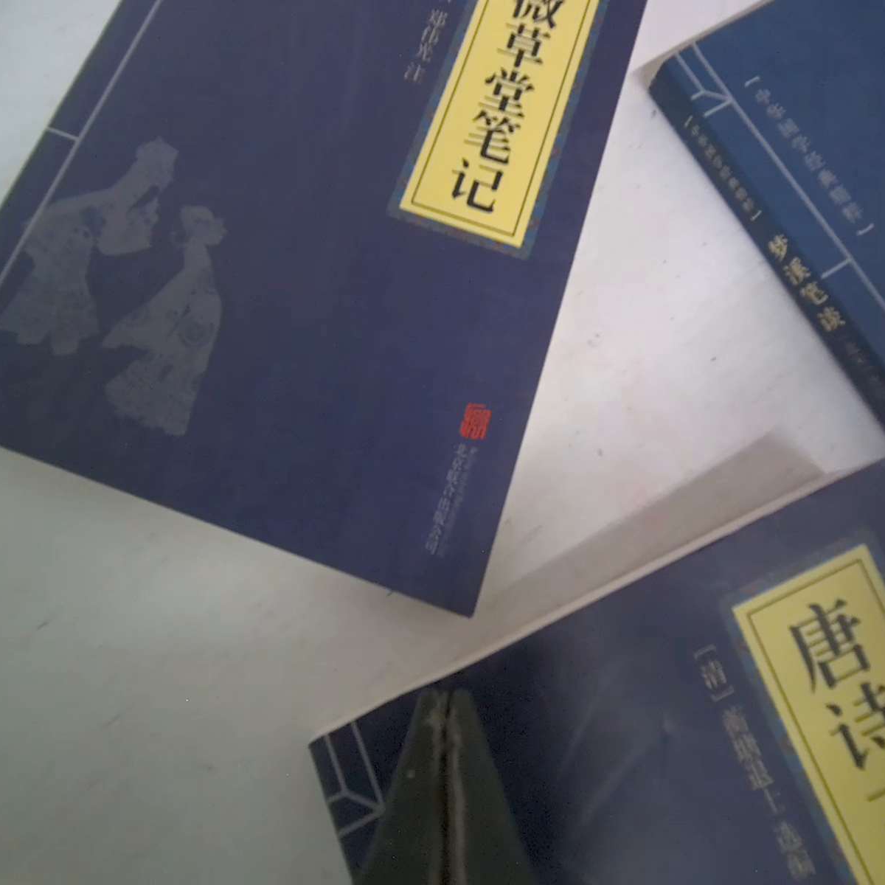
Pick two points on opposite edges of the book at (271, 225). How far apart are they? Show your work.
Actual span ~ 12.5 cm
Opposite edges: (30, 156), (558, 308)
Span in the image = sqrt((558 - 30)**2 + (308 - 156)**2) = 549 px
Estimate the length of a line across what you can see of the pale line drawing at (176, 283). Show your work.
Actual span ~ 4.8 cm
Opposite edges: (134, 419), (201, 206)
Span in the image = sqrt((201 - 134)**2 + (419 - 206)**2) = 223 px
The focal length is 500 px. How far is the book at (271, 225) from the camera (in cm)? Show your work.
Distance = focal length * actual span / span in the image = 500 * 12.5 / 549 = 11.4 cm
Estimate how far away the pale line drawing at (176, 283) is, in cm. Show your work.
Distance = focal length * actual span / span in the image = 500 * 4.8 / 223 = 10.8 cm
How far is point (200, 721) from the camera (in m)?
0.099
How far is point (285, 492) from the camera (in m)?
0.103
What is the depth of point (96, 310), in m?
0.108
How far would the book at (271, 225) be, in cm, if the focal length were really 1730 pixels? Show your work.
Distance = focal length * actual span / span in the image = 1730 * 12.5 / 549 = 39.4 cm
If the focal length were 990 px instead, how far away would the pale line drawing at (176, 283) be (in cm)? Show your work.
Distance = focal length * actual span / span in the image = 990 * 4.8 / 223 = 21.3 cm
